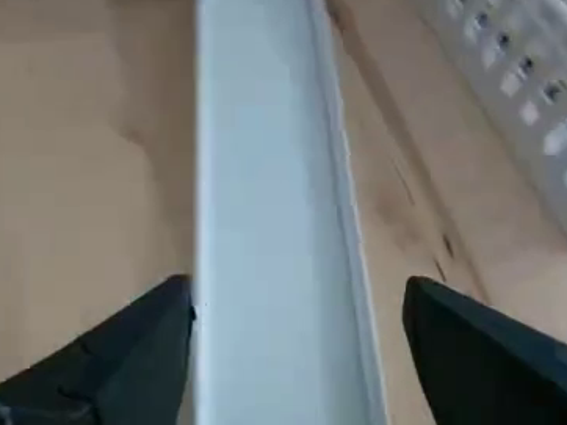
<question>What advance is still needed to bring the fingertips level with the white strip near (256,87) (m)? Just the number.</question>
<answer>0.096</answer>
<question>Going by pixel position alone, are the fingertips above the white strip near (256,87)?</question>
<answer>no</answer>
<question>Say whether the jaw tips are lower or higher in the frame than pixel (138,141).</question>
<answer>lower</answer>
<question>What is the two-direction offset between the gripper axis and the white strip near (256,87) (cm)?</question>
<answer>left: 1.1, then up: 3.4</answer>
